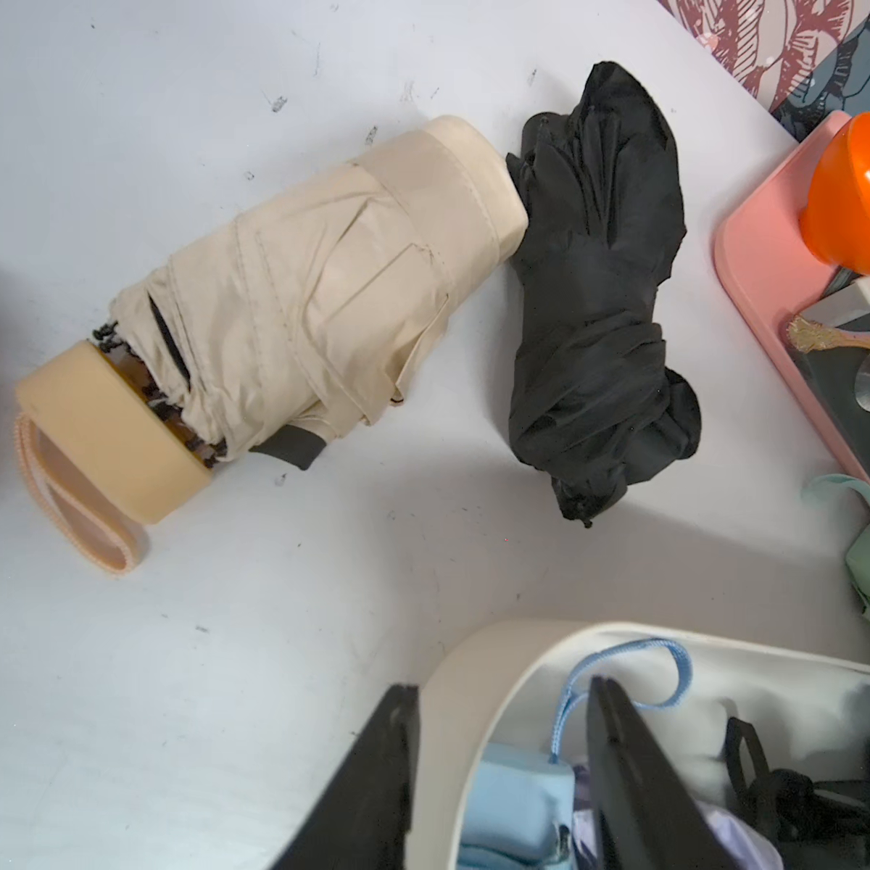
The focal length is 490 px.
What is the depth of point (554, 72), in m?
0.298
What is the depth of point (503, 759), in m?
0.158
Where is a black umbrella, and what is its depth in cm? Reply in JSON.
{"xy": [603, 412], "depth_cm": 18.9}
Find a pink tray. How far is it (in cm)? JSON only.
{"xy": [772, 276], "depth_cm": 34.8}
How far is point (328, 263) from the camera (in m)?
0.163
